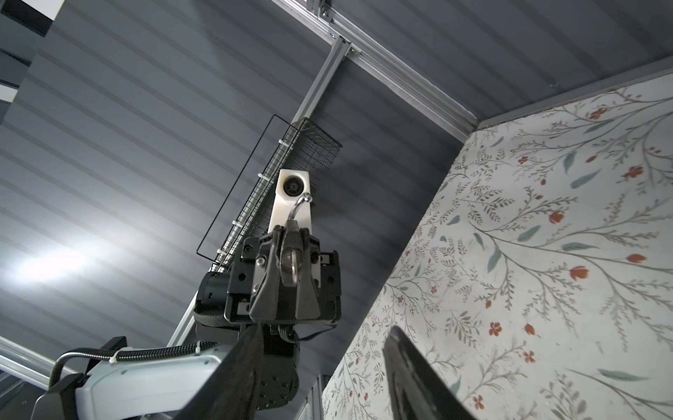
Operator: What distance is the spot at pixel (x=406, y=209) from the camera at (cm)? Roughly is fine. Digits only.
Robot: 63
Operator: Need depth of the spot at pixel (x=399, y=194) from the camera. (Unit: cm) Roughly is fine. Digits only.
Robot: 62
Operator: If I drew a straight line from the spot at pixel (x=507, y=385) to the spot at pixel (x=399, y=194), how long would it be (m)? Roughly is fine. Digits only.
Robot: 0.43
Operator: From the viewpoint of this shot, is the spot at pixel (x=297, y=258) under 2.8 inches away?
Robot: no
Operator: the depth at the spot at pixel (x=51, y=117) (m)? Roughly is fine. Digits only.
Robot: 0.53
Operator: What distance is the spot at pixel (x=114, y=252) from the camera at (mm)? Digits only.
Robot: 570
